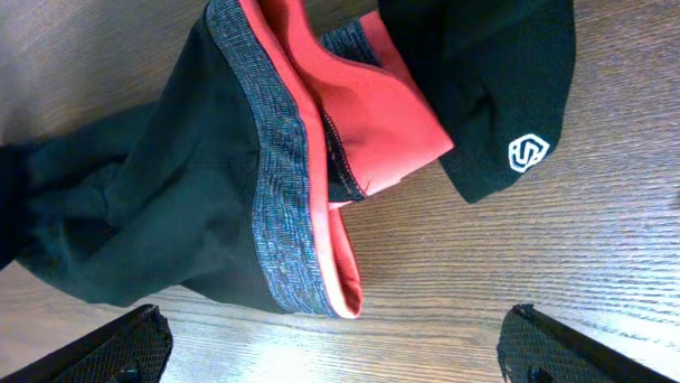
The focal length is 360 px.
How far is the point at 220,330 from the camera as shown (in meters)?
0.294

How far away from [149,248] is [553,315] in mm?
242

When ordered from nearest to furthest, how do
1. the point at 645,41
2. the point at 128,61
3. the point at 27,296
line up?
the point at 645,41
the point at 128,61
the point at 27,296

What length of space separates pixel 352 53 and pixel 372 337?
0.554 feet

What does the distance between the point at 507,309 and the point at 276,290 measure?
12.3 centimetres

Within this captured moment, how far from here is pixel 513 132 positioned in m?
0.159

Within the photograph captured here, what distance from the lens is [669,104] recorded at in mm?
145

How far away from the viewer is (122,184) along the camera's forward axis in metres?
0.238

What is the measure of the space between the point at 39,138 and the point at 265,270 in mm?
324

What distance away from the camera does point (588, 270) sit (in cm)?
17.0

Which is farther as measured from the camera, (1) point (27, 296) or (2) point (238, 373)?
(1) point (27, 296)

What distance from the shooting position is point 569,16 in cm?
14.6

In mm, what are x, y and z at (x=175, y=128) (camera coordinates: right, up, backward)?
(-97, 37, -211)

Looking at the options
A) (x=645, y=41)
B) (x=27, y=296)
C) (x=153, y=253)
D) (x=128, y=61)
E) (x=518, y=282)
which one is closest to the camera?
(x=645, y=41)

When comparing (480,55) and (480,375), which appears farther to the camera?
(480,375)

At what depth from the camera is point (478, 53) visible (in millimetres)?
155

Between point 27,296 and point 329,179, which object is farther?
point 27,296

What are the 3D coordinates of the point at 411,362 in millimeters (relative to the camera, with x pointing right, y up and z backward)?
(43, -104, -221)

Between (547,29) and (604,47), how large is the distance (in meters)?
0.028

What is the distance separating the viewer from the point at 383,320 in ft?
0.735

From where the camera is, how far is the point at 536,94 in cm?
15.3

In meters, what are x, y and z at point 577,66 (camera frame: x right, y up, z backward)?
(0.102, 0.053, -0.156)

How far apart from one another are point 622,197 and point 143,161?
257mm
